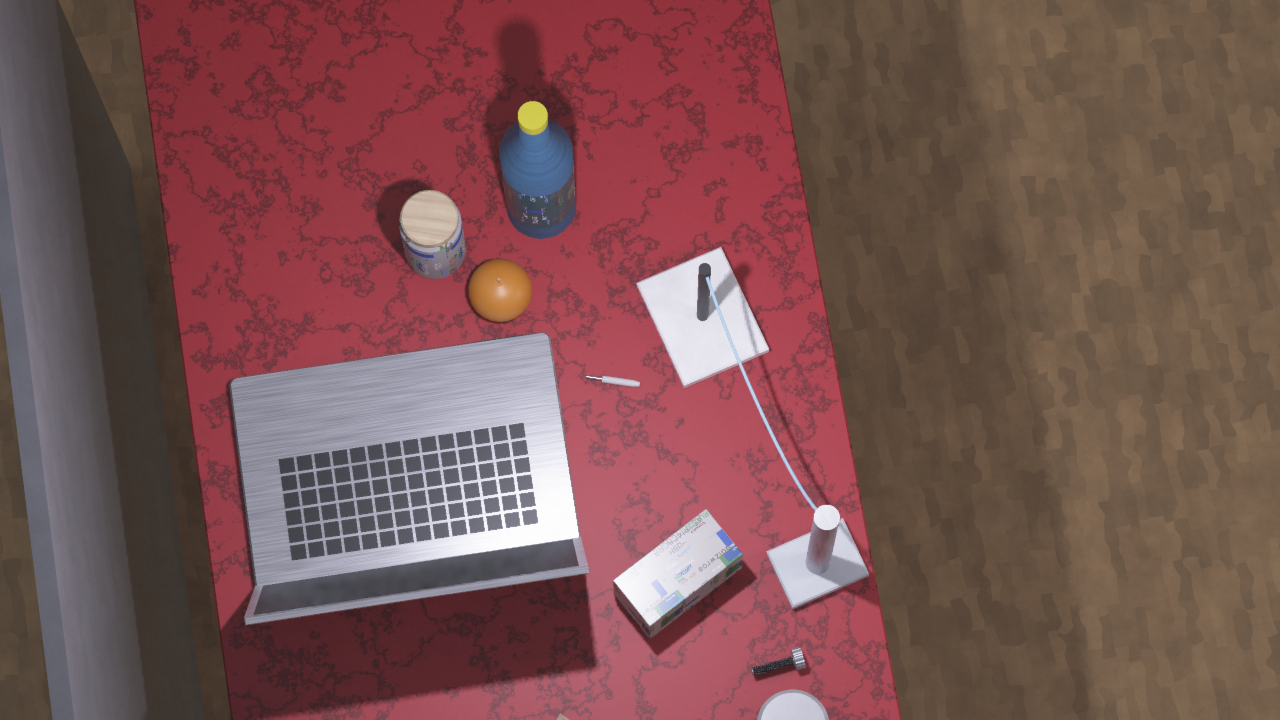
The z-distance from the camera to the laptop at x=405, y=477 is 4.0 m.
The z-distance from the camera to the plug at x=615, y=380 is 4.0 m.
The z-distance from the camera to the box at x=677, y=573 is 3.9 m.
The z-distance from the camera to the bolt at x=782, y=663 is 3.9 m.
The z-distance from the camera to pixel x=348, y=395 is 4.0 m.
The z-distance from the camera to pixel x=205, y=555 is 4.9 m.
